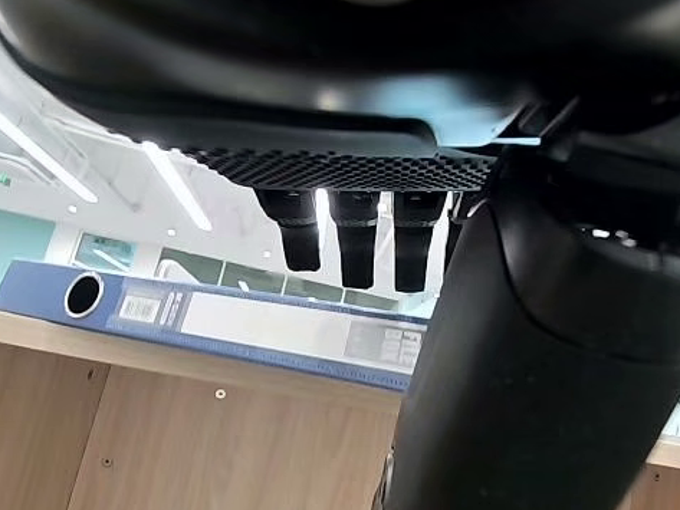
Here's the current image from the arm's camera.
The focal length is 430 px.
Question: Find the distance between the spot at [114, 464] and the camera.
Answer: 19.4 inches.

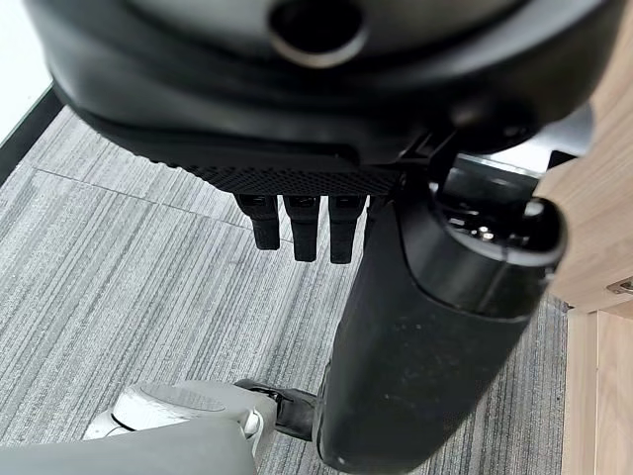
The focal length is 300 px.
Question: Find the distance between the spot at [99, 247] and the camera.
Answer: 22.3 inches.

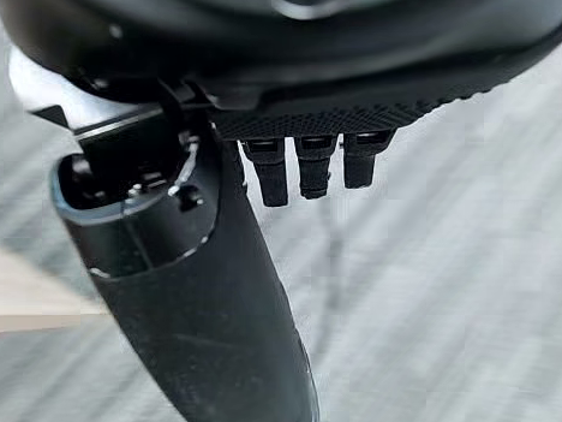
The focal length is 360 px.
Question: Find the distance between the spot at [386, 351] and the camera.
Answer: 23.0 inches.

